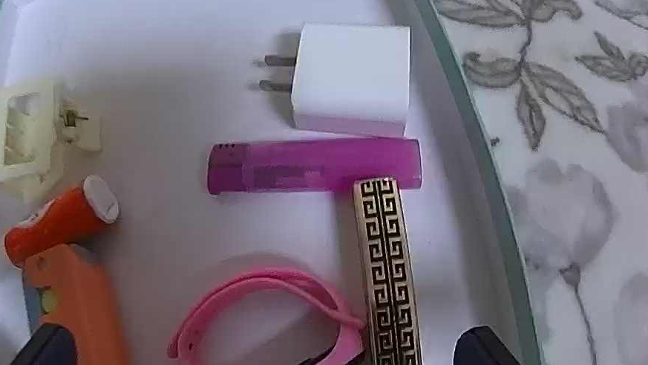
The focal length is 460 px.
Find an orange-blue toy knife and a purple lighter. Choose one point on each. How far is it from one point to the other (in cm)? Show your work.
Orange-blue toy knife: pixel (87, 325), depth ≈ 15.4 cm
Purple lighter: pixel (313, 166), depth ≈ 16.5 cm
Gap in the image plane ≈ 10.1 cm
Depth gap = 16.5 - 15.4 = 1.1 cm
Straight-line distance = √(gap in the image plane² + depth gap²) = √(10.1² + 1.1²) = 10.2 cm
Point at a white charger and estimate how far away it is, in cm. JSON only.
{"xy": [354, 79], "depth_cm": 15.5}
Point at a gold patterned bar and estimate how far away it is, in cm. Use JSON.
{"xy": [387, 295], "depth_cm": 13.6}
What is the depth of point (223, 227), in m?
0.177
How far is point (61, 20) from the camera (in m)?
0.240
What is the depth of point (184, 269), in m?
0.175
